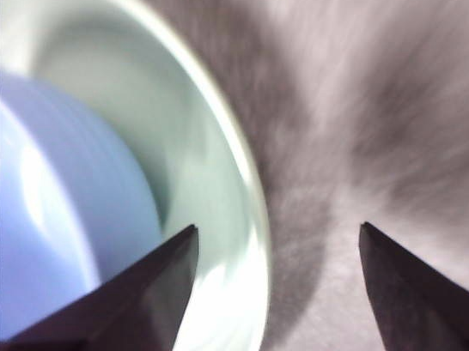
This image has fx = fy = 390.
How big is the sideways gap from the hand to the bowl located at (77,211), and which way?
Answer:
Looks like 5.7 cm to the left.
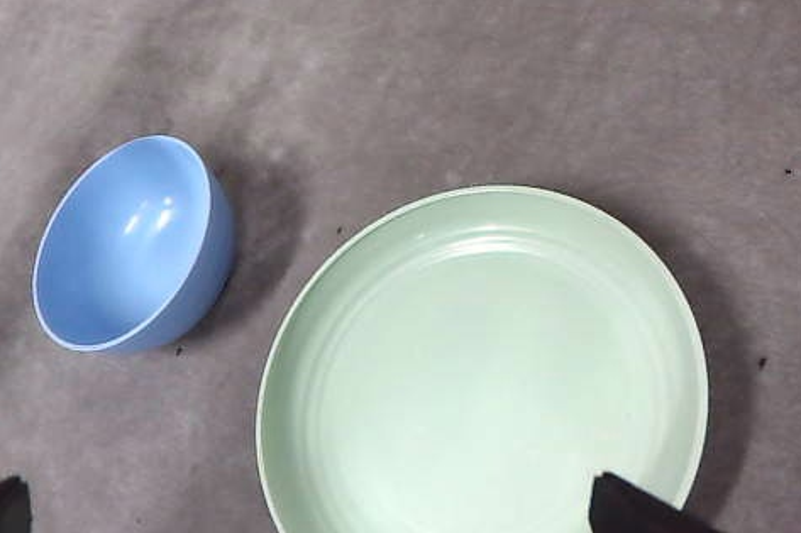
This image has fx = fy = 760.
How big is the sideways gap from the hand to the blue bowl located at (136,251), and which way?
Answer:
Looks like 11.3 cm to the left.
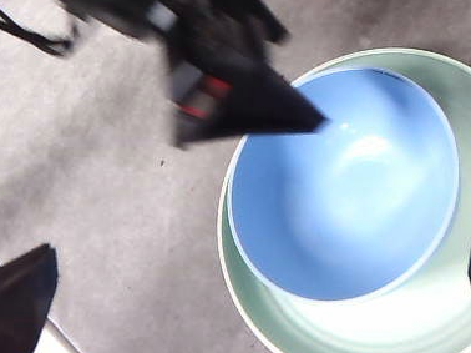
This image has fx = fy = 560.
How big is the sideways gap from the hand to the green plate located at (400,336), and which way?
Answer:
Looks like 7.6 cm to the right.
